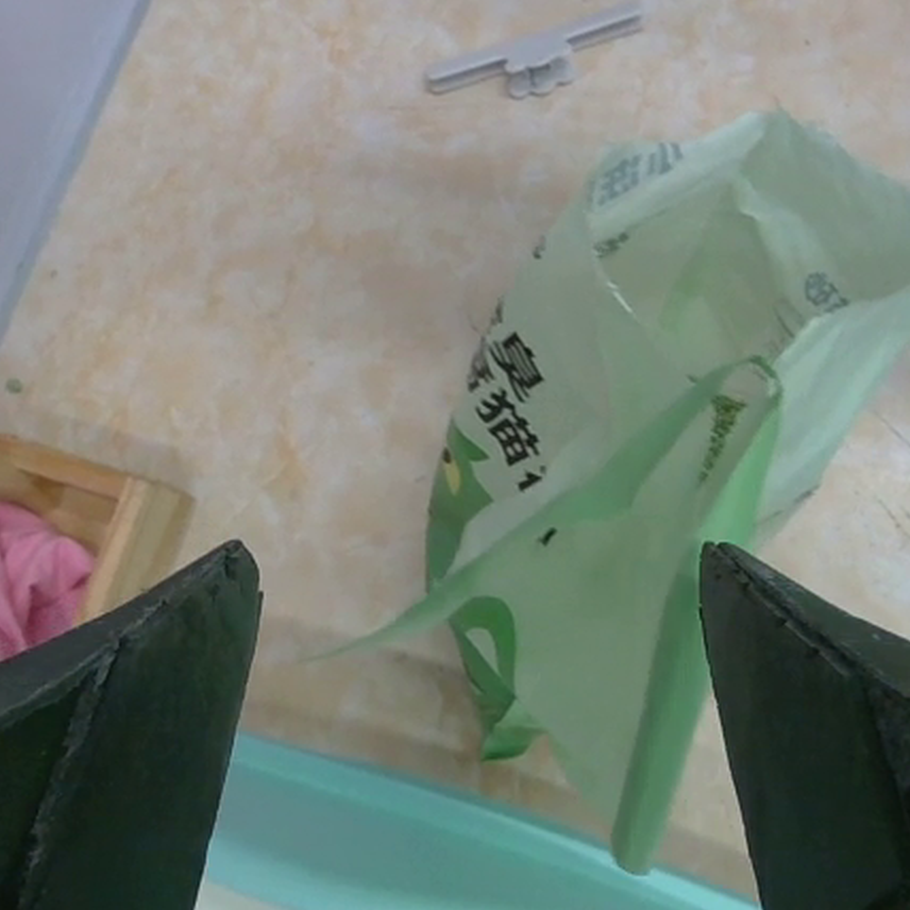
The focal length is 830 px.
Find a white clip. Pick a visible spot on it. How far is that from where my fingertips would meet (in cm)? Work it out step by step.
Where the fingertips would meet: pixel (479, 567), depth ≈ 14.9 cm
White clip: pixel (536, 64), depth ≈ 54.2 cm
Forward = object depth − fingertip depth = 54.2 − 14.9 = 39.3 cm
Right of the fingertips ≈ 4.0 cm
Down from the fingertips ≈ -27.8 cm
Total distance = √(forward² + right² + down²) = √(39.3² + 4.0² + (-27.8)²) = 48.3 cm
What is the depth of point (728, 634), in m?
0.133
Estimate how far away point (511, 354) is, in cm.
27.6
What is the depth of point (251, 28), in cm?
62.1
